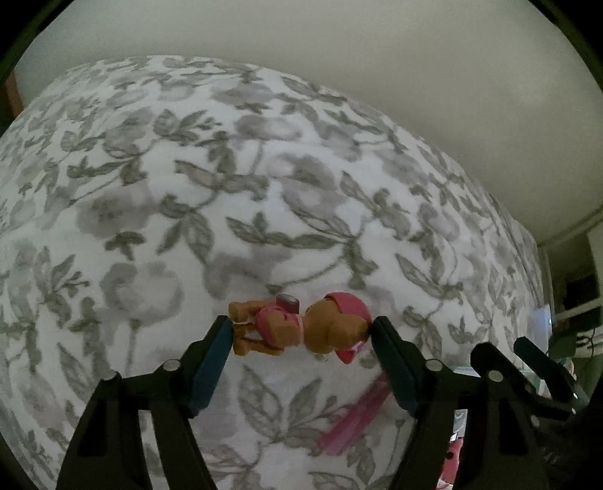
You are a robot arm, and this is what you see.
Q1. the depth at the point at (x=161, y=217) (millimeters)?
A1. Roughly 146 mm.

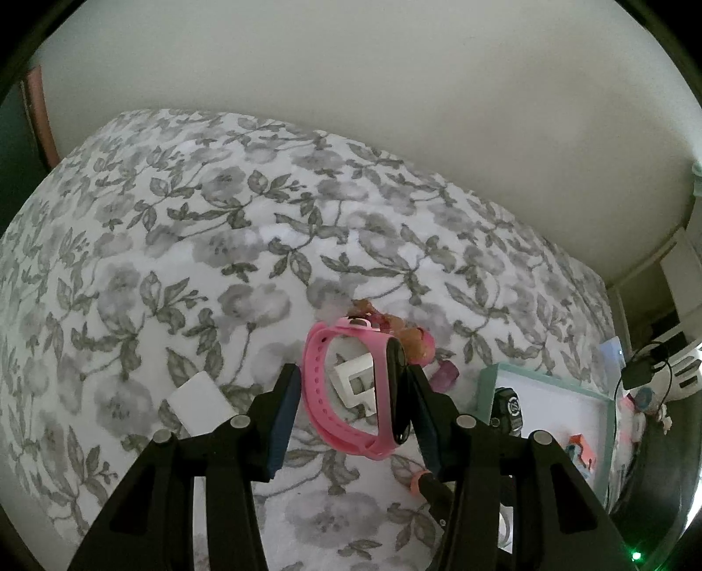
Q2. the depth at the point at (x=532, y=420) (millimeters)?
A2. Roughly 232 mm.

